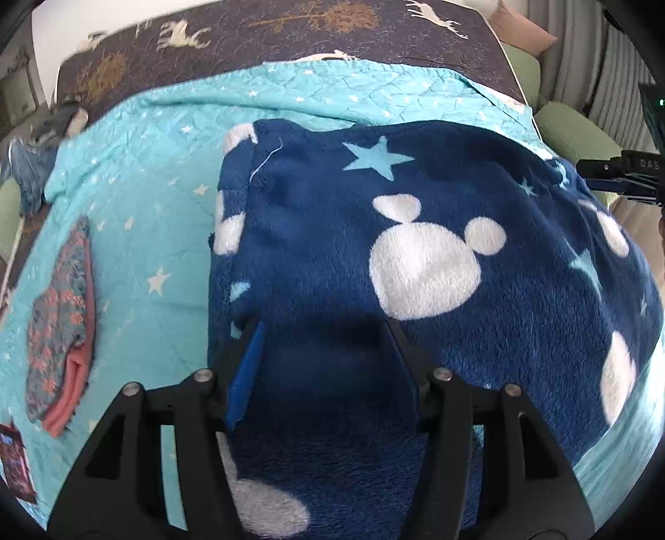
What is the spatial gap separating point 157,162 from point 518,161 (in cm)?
61.1

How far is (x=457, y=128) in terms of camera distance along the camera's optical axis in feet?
0.551

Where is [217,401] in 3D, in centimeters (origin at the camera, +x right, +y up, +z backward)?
(-3.1, -4.1, -6.3)

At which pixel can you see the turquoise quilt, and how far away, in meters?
(158, 175), 0.328 meters

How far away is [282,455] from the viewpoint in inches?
3.12

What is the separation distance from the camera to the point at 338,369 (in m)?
0.097

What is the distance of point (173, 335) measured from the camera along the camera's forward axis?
152mm

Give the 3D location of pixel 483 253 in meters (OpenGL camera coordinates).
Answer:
(0.085, 0.005, -0.115)

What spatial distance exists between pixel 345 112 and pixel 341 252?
48.8cm

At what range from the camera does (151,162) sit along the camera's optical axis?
44.2 centimetres

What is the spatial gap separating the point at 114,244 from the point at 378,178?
0.324 metres

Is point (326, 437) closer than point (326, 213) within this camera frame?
Yes

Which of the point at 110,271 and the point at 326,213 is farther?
the point at 110,271

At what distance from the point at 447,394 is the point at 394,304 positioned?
5.1cm

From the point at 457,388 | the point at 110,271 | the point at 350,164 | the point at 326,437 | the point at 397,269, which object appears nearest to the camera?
the point at 457,388

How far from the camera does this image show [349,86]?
0.507 metres

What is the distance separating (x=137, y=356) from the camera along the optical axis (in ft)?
0.478

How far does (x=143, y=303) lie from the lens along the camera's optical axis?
0.174 m
